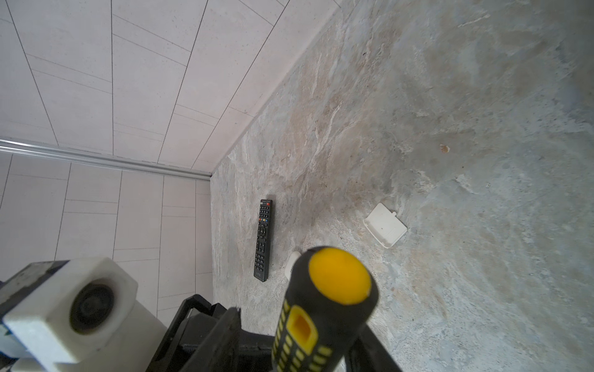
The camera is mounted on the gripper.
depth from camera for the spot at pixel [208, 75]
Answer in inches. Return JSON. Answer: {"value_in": 19.8}
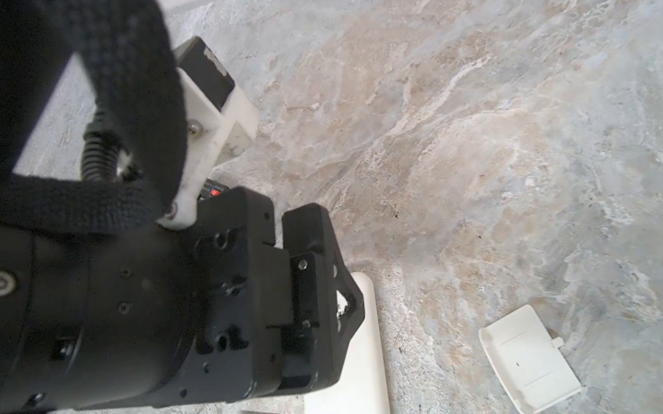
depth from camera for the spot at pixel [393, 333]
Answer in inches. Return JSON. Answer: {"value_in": 9.0}
